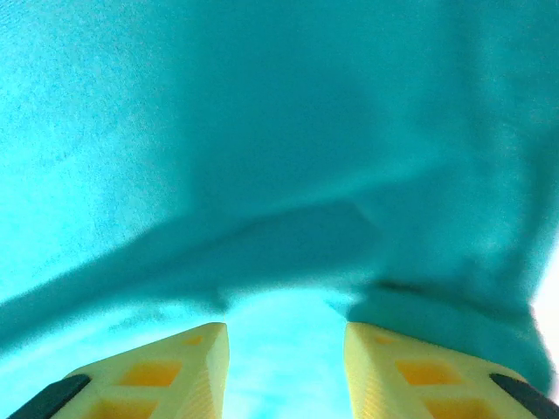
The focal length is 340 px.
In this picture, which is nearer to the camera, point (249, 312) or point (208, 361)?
point (208, 361)

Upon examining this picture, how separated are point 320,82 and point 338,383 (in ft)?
0.29

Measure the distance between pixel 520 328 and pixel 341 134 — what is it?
0.07 m

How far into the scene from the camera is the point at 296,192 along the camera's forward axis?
7.9 centimetres

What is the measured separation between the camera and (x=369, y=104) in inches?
2.75

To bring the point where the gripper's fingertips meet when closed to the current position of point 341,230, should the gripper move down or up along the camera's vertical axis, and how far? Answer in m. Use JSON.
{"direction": "up", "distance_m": 0.031}

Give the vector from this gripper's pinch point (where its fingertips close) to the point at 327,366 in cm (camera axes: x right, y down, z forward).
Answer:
(1.3, 1.2, 1.0)

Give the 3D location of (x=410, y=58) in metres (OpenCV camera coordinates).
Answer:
(0.026, -0.031, 0.067)

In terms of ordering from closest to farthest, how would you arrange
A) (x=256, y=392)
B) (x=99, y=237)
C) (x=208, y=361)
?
(x=208, y=361) → (x=99, y=237) → (x=256, y=392)

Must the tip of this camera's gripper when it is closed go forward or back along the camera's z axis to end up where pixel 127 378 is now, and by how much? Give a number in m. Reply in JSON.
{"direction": "back", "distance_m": 0.027}

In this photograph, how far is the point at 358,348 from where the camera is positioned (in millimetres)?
78

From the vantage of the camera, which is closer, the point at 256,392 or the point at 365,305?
the point at 365,305

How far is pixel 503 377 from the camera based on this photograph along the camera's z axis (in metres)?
0.06

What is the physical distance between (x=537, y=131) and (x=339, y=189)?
1.61 inches

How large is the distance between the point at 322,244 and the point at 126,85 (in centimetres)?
5.8

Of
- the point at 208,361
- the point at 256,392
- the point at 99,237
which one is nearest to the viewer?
the point at 208,361

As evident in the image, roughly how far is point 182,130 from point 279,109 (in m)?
0.02

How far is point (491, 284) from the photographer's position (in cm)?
8.2

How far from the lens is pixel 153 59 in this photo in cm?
7.3

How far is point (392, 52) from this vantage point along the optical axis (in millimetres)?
67

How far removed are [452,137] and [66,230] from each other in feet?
0.33

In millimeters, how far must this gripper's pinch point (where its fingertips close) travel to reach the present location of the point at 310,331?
8

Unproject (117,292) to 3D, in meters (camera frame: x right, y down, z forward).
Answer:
(-0.048, 0.024, 0.100)

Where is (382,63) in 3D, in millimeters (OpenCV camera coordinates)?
(20, -30, 68)

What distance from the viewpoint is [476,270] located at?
0.08m

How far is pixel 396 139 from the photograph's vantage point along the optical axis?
0.233 ft
